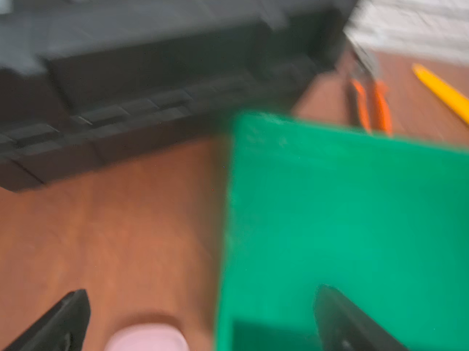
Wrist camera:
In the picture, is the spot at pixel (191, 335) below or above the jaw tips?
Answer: below
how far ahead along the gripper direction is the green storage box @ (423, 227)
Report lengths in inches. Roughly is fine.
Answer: 7 in
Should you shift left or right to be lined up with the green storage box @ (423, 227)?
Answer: right
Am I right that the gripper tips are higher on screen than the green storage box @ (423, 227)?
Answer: no
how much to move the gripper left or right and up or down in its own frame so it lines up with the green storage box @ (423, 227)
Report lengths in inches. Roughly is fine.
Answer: right by 11 in, then down by 5 in
